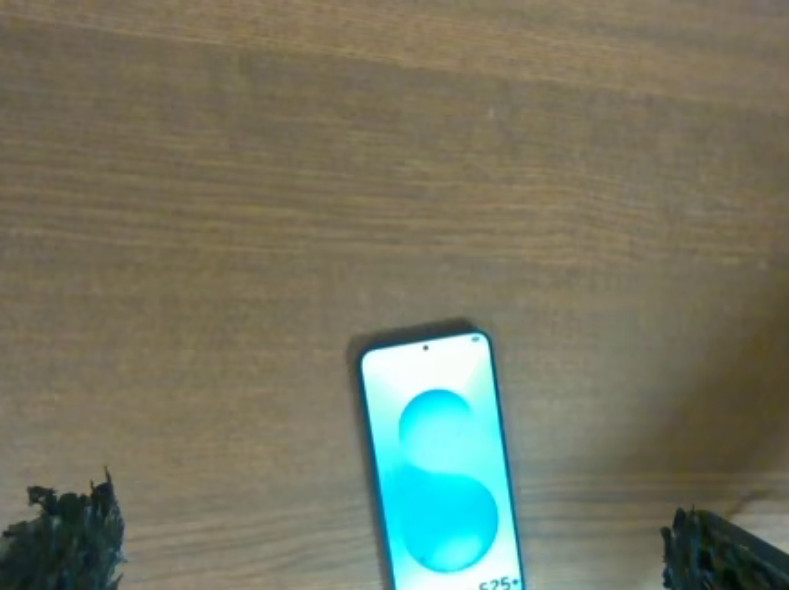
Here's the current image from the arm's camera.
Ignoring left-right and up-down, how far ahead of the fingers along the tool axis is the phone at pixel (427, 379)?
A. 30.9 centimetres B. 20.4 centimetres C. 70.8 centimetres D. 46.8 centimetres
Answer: B
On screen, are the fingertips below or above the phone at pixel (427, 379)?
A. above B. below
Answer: B
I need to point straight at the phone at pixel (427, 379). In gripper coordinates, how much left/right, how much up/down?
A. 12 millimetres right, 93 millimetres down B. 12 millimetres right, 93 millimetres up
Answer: A
